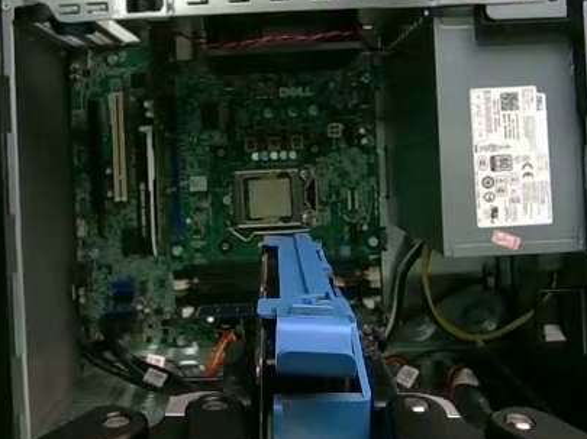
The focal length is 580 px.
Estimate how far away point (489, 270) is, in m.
0.47
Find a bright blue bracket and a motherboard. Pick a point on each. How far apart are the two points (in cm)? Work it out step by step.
Bright blue bracket: pixel (322, 429), depth ≈ 12.5 cm
Motherboard: pixel (203, 158), depth ≈ 45.8 cm
Difference across the image ≈ 8.0 cm
Depth difference = 45.8 − 12.5 = 33.3 cm
Straight-line distance = √(difference across the image² + depth difference²) = √(8.0² + 33.3²) = 34.2 cm
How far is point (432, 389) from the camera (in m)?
0.45
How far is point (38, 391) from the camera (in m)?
0.34
